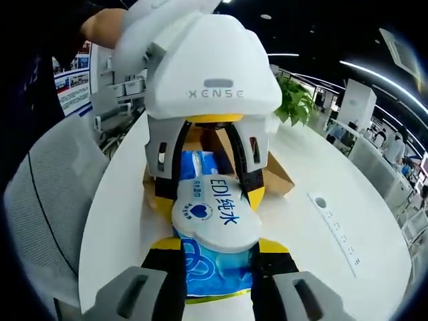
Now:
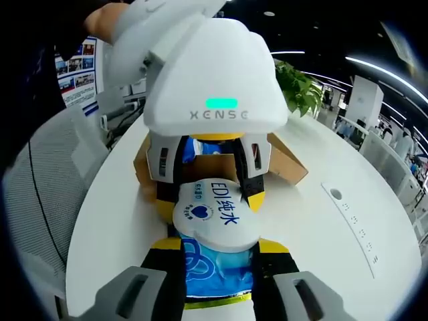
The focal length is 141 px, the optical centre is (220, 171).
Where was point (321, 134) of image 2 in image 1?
[311, 141]
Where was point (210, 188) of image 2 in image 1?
moved
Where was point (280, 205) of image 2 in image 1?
[269, 214]
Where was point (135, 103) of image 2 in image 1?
[128, 104]
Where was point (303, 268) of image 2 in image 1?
hidden
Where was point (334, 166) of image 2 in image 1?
[322, 175]
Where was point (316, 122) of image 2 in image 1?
[307, 128]
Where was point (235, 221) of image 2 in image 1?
moved
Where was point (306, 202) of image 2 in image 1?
[292, 211]
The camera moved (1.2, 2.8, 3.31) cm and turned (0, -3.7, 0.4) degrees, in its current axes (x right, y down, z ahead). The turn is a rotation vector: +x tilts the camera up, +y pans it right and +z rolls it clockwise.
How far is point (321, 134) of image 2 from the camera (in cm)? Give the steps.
Same point in image 1: (311, 141)
Lens distortion: too large to triangulate
Depth by eye ≈ 60.7 cm
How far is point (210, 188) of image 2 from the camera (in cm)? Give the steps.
Same point in image 1: it moved, so can't triangulate
Depth by eye ≈ 14.1 cm
